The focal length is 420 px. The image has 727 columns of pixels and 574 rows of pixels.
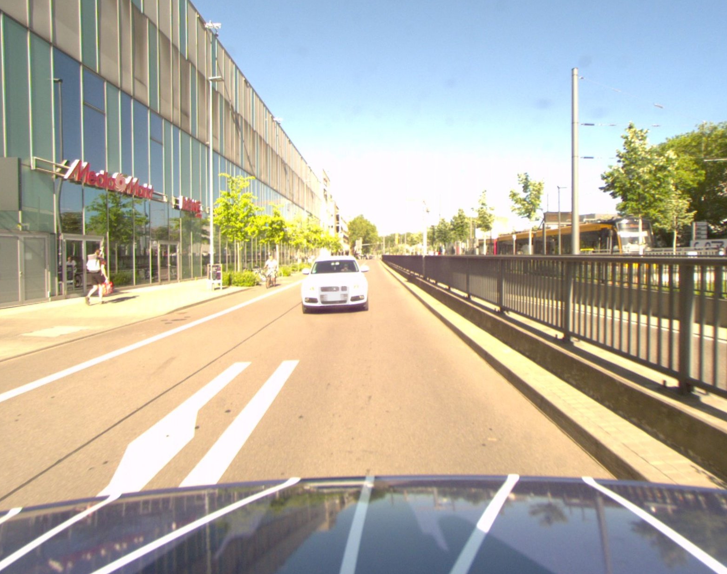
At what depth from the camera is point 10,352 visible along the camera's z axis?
28.4 ft

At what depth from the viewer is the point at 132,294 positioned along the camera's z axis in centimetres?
1857

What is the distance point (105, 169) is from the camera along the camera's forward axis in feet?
58.9

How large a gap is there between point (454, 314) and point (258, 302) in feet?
29.3

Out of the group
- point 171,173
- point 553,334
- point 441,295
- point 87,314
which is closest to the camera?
point 553,334

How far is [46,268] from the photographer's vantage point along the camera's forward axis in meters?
14.9

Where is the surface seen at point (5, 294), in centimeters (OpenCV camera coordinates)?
(-1102, 20, 1338)

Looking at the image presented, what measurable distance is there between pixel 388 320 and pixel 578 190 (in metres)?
13.1

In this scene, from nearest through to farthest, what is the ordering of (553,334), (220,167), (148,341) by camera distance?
(553,334), (148,341), (220,167)

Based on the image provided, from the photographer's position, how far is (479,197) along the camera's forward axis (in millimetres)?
34043

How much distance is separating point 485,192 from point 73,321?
29.7 metres

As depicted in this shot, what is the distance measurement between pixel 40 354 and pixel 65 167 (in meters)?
10.4

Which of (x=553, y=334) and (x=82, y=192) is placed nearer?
(x=553, y=334)

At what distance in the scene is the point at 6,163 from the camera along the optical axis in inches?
469

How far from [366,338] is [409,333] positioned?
1023 millimetres

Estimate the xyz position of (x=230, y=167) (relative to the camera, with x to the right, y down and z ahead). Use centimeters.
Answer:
(-1040, -942, 3317)

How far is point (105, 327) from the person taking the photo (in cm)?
1157

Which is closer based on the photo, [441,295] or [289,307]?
[441,295]

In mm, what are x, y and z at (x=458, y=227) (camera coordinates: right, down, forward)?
(9949, -6221, 43338)

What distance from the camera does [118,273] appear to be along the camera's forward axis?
2484 cm

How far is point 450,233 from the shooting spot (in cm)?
5322

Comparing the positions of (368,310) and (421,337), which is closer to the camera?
(421,337)

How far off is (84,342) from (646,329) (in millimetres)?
10767
